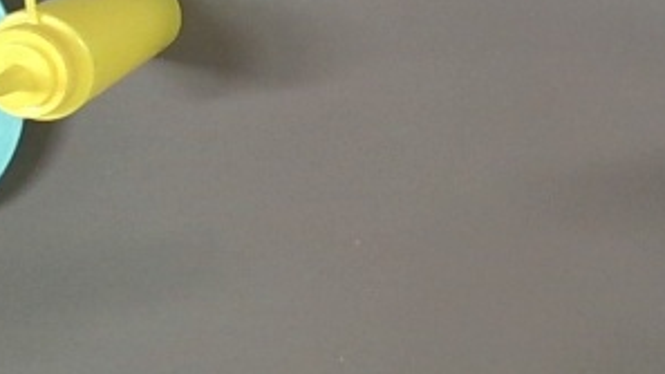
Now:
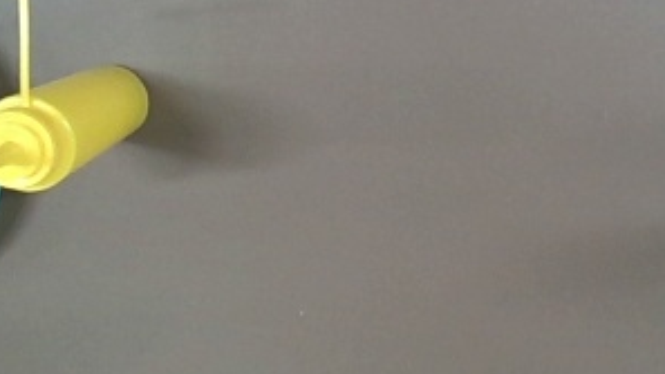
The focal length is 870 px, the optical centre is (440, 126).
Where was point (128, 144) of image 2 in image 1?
[160, 61]
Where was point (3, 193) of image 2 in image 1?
[25, 120]
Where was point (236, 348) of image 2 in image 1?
[288, 279]
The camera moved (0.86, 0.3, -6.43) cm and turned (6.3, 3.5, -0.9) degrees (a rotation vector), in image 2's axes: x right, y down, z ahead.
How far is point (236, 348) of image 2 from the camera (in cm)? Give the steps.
Match in image 1: (288, 279)
Lens distortion: small
Corrected for the turn = (288, 279) rotated by (-6.3, -3.5, 0.9) degrees = (225, 380)
Shift in y = 380 - 348 = 32 px
Pixels from centre = 380 - 126 = 254 px
Depth = (focal length * move down - pixels from centre * move ahead) / shift = (870 * 0.3 - 254 * (-6.43)) / 32 = (261 - (-1633.22)) / 32 = 1894.22 / 32 = 59.2 cm
